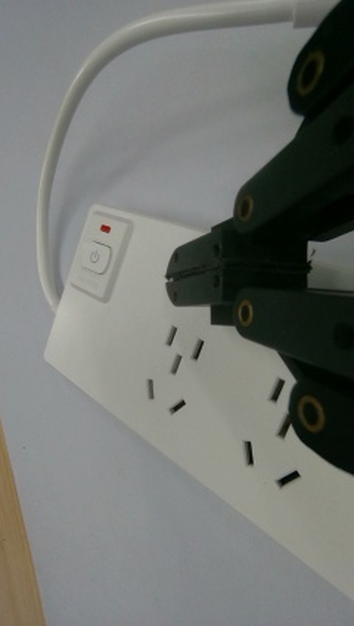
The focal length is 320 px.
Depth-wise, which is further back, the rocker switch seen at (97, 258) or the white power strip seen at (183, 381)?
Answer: the rocker switch
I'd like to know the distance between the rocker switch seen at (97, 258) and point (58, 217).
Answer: 0.084 meters
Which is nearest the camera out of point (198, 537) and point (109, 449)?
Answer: point (198, 537)
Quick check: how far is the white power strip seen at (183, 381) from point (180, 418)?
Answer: 0.014 meters
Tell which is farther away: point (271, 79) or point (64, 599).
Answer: point (64, 599)
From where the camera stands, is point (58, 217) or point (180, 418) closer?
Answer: point (180, 418)
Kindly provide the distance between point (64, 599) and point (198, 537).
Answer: 0.103 meters
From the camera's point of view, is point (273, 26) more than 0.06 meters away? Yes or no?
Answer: yes
